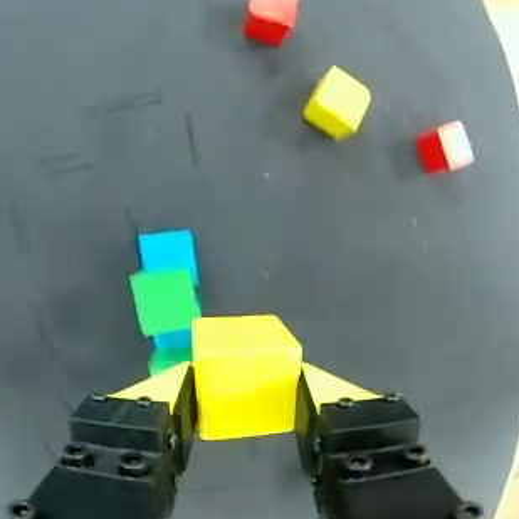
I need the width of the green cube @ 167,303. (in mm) My estimate is 31 mm.
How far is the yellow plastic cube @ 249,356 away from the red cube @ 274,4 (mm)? Roughly 221 mm in a straight line.
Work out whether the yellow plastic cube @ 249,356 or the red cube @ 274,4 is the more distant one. That's the red cube.
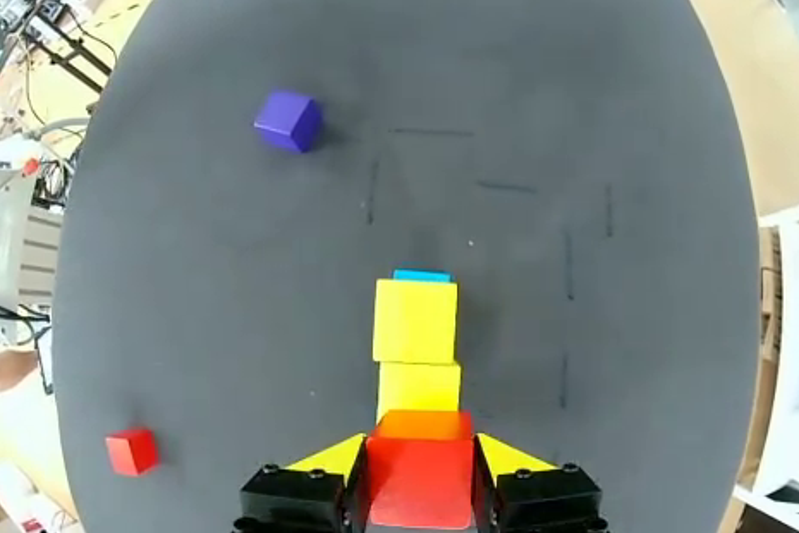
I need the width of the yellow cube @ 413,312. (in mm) My estimate is 29 mm.
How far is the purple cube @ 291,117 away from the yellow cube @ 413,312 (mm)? Roughly 156 mm in a straight line.
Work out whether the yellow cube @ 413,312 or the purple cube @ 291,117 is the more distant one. That's the purple cube.
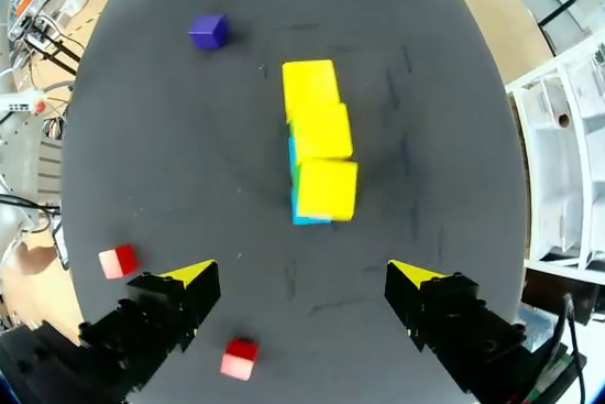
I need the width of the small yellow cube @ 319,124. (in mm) My estimate is 31 mm.
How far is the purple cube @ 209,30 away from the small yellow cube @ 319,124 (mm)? Roughly 177 mm in a straight line.
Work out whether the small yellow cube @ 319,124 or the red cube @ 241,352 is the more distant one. That's the red cube.
